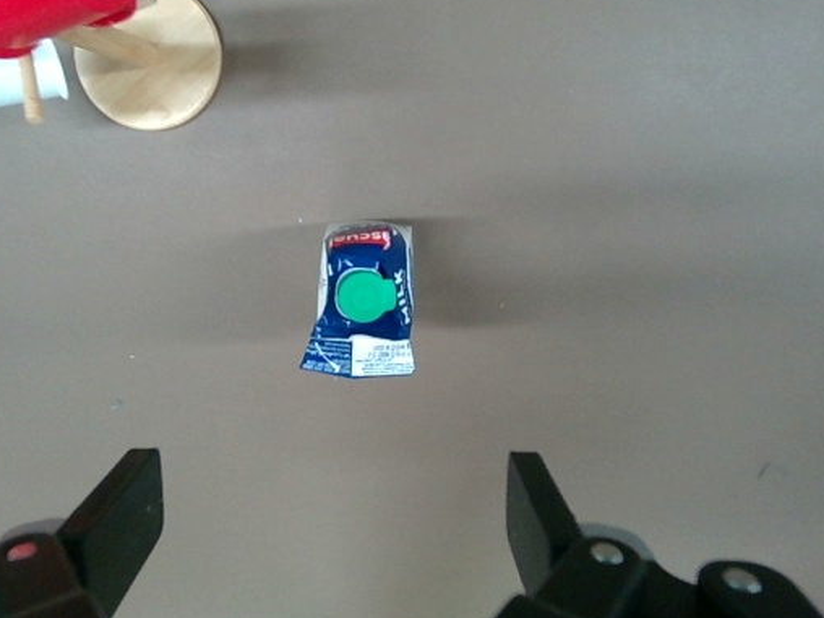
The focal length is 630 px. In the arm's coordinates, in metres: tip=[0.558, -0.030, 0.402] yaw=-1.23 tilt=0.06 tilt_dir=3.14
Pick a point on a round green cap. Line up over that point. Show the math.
Round green cap: pixel (365, 296)
Spot straight below the gripper: (362, 309)
Offset right in the picture ≈ 0.003 m
Offset up in the picture ≈ 0.008 m
Picture right, in the arm's axes = (cos(yaw), sin(yaw)) = (cos(-1.23), sin(-1.23)) = (0.334, -0.942)
Picture up, in the arm's axes = (-sin(yaw), cos(yaw)) = (0.942, 0.334)
Move = offset right × picture right + offset up × picture up = 0.003 × (0.334, -0.942) + 0.008 × (0.942, 0.334) = (0.009, 0.000) m
New position = tip + move = (0.558, -0.030) + (0.009, 0.000) = (0.567, -0.030) m
Distance to move = √(0.009² + 0.000²) = 0.009 m
Lined up already (within 0.02 m)? 0.009 < 0.02, so yes
